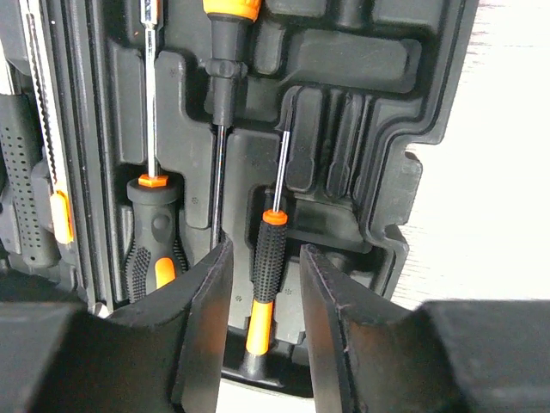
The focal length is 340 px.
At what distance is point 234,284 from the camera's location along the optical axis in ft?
0.571

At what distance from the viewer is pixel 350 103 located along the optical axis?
0.129m

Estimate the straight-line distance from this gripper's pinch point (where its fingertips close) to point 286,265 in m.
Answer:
0.020

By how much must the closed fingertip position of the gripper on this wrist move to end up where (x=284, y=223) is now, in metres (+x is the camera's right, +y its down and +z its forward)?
(0.009, -0.012, 0.004)

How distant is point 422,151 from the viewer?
152 millimetres

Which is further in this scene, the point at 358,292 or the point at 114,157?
the point at 114,157

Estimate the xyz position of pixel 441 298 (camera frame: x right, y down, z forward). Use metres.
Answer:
(0.089, 0.046, 0.175)

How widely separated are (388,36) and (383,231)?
0.250ft

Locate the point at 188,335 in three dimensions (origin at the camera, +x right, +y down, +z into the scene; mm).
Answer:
(-17, 26, 71)

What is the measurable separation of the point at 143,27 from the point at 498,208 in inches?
6.95

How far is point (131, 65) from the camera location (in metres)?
0.147

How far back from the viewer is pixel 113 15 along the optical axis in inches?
5.56

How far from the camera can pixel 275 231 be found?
15.4 centimetres

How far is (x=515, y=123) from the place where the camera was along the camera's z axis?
13.9 centimetres

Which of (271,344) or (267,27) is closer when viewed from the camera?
(267,27)

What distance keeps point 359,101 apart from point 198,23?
7.5 cm

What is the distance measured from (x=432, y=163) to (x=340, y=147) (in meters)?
0.048

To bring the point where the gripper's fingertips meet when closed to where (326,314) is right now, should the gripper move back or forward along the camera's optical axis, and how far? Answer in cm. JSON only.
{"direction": "back", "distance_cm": 7.0}

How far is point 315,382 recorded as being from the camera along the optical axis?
0.100 metres

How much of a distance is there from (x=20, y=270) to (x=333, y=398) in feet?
0.830

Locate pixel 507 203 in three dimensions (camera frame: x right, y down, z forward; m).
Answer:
(0.107, -0.003, 0.151)

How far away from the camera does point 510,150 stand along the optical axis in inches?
5.63

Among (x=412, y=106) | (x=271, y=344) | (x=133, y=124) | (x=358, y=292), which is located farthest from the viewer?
(x=271, y=344)

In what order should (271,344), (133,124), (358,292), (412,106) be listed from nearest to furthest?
(358,292)
(412,106)
(133,124)
(271,344)

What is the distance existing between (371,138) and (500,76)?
5.9 cm

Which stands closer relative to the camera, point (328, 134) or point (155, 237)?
point (328, 134)

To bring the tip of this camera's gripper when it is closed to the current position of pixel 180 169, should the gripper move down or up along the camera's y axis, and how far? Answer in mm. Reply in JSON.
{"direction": "up", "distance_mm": 37}
